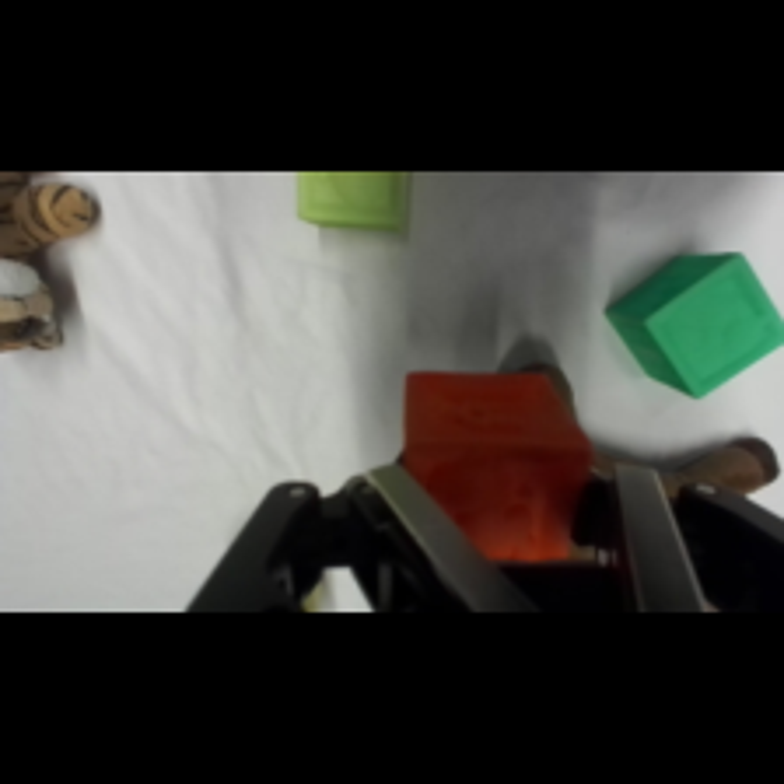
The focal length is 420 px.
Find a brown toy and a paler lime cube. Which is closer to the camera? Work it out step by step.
Brown toy: pixel (57, 211), depth ≈ 24.4 cm
Paler lime cube: pixel (355, 197), depth ≈ 21.1 cm
Comparison: 21.1 < 24.4
Answer: paler lime cube
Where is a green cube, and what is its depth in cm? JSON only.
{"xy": [698, 323], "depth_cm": 21.9}
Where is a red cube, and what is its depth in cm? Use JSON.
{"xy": [495, 460], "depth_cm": 12.1}
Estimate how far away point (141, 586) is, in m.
0.342
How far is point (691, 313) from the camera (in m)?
0.218
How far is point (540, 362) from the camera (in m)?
0.278
